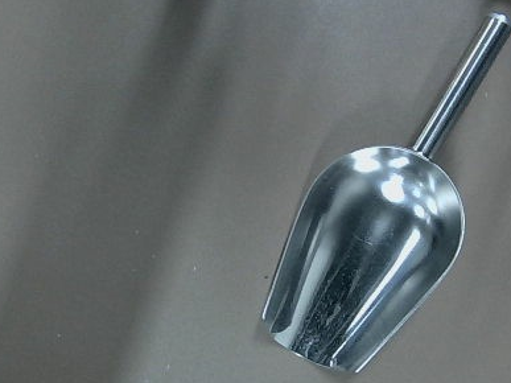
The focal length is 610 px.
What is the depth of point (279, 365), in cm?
39.4
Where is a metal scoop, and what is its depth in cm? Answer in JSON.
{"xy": [375, 235], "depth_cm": 37.6}
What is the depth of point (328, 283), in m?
0.38
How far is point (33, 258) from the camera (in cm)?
38.0
